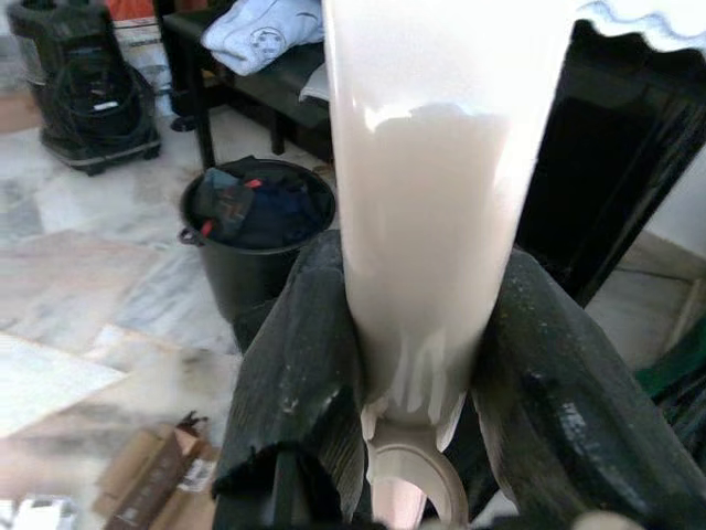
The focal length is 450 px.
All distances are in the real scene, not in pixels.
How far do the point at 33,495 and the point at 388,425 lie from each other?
90.7 cm

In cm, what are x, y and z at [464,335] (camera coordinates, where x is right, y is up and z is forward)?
(1.6, -1.1, 6.4)

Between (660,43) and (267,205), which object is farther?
(267,205)

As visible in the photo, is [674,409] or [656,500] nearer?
[656,500]

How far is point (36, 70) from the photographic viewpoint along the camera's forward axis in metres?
1.180

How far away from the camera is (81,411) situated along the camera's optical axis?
0.832 metres

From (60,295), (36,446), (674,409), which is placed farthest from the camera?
(60,295)

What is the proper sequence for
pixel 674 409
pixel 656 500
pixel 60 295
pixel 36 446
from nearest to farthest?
pixel 656 500 → pixel 674 409 → pixel 36 446 → pixel 60 295

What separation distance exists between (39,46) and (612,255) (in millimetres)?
1433

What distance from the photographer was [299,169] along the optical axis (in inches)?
36.84

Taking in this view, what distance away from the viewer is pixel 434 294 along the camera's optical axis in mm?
58

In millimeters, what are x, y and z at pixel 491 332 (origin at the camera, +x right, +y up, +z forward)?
(20, -11, 66)

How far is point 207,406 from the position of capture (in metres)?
0.851

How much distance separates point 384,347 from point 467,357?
1.3 cm

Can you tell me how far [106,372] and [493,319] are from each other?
3.250 feet

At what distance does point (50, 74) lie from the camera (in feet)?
3.796

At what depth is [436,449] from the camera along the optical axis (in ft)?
0.251

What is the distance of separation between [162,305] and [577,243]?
0.891 metres

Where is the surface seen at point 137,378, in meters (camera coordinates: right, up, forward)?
(-0.429, -0.233, 0.883)

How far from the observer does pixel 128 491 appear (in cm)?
68.5

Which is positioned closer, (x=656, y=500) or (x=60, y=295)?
(x=656, y=500)

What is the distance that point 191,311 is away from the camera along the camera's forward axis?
100.4 cm

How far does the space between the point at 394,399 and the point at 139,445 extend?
2.827ft
